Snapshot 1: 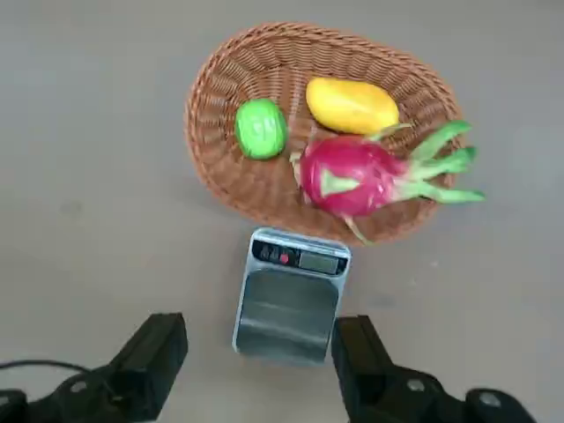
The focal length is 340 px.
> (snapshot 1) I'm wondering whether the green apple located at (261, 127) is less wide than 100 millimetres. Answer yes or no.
Yes
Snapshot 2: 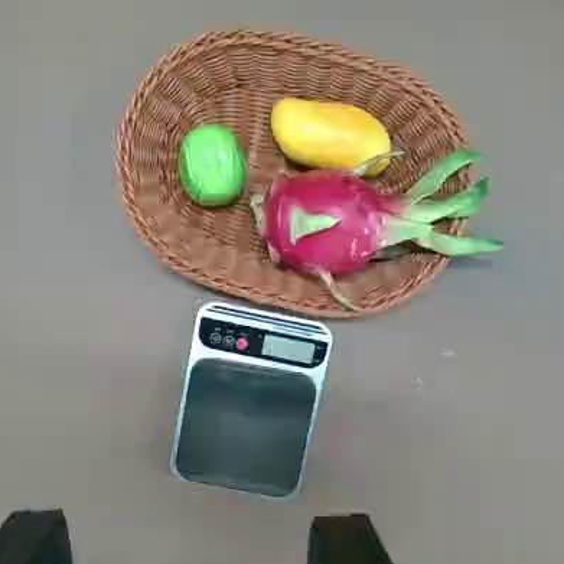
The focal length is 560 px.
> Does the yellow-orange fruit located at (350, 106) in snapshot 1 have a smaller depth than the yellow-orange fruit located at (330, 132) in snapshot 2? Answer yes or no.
Yes
